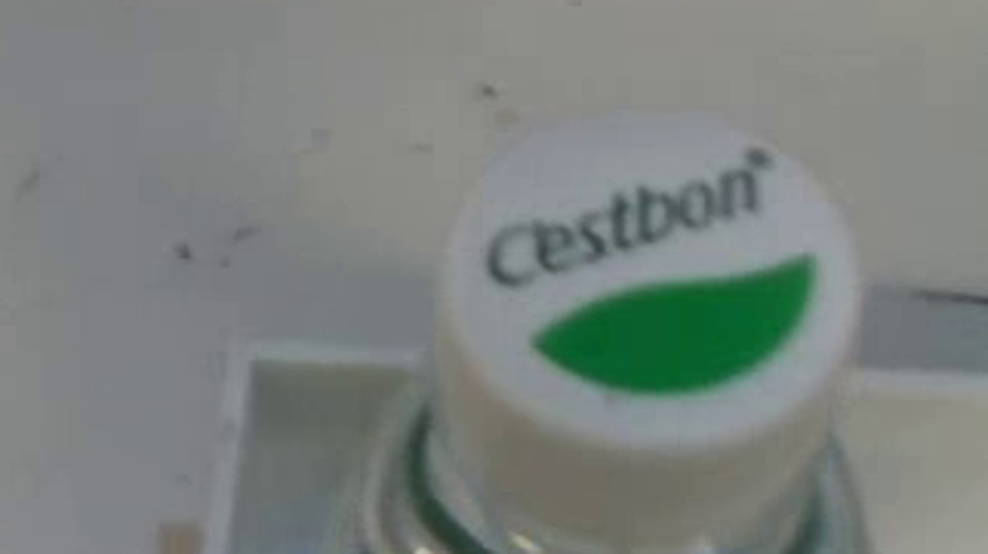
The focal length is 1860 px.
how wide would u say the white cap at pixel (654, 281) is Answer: About 3 cm, judging by the image.
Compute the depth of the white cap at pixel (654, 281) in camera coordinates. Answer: It's about 14 cm away.
